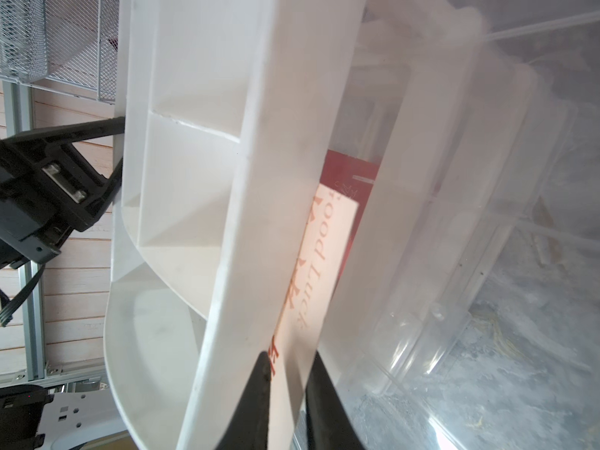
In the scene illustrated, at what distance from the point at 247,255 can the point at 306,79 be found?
2.08 inches

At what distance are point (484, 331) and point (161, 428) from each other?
246 millimetres

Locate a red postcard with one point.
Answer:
(353,175)

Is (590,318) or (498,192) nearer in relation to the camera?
(590,318)

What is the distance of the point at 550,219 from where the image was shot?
187mm

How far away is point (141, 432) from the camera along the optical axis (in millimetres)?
138

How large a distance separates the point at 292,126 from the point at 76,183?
161 mm

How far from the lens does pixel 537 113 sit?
0.641 ft

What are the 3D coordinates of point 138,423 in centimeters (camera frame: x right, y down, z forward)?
(-9.2, 10.5, 14.1)

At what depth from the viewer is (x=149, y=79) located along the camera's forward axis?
123 mm

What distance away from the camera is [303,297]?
8.7 cm

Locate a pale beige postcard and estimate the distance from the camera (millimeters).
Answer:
(320, 257), 80 millimeters

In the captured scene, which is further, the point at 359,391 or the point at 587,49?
the point at 359,391

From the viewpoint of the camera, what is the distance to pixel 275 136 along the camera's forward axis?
0.070 metres

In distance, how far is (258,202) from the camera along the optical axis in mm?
77

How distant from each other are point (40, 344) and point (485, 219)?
943 mm

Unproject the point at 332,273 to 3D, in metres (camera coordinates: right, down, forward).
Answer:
(0.009, 0.014, 0.076)

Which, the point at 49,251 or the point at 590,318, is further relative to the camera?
the point at 590,318

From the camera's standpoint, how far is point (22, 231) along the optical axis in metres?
0.137
